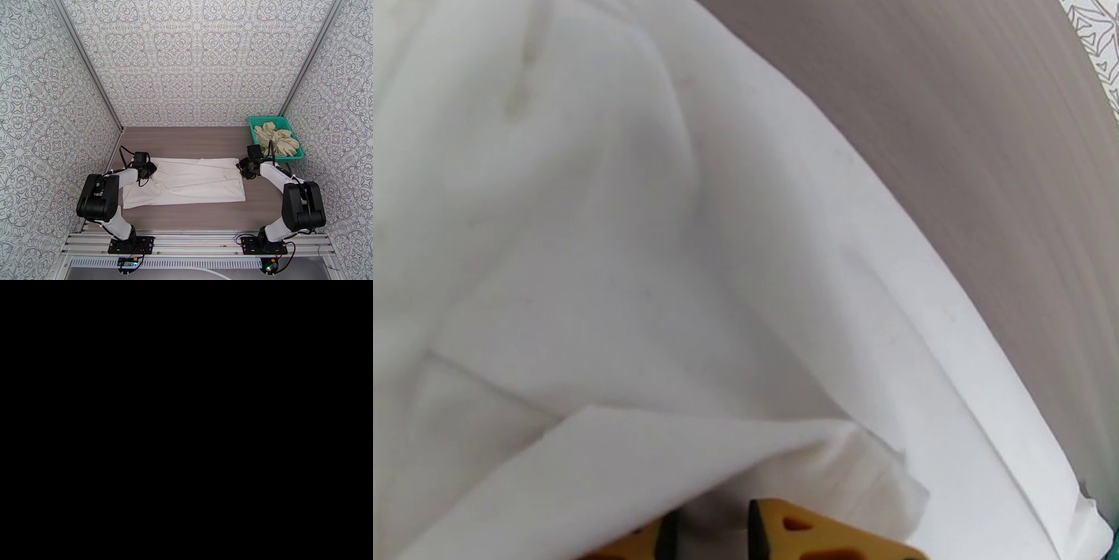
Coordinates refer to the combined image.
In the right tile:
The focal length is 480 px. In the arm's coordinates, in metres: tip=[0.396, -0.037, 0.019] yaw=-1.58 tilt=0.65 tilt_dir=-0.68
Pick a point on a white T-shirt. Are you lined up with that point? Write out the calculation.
White T-shirt: at (567, 301)
Spot straight below the gripper: (706, 529)
Offset right in the image ≈ -0.025 m
Offset up in the image ≈ 0.047 m
Image right, in the arm's axes = (cos(yaw), sin(yaw)) = (cos(-1.58), sin(-1.58)) = (-0.009, -1.000)
Image up, in the arm's axes = (-sin(yaw), cos(yaw)) = (1.000, -0.009)
Move = offset right × image right + offset up × image up = -0.025 × (-0.009, -1.000) + 0.047 × (1.000, -0.009) = (0.047, 0.025) m
Target = tip + move = (0.396, -0.037) + (0.047, 0.025) = (0.443, -0.012) m
Length of the move = √(0.047² + 0.025²) = 0.053 m
Lined up (within 0.02 m)? 0.053 ≥ 0.02, so no
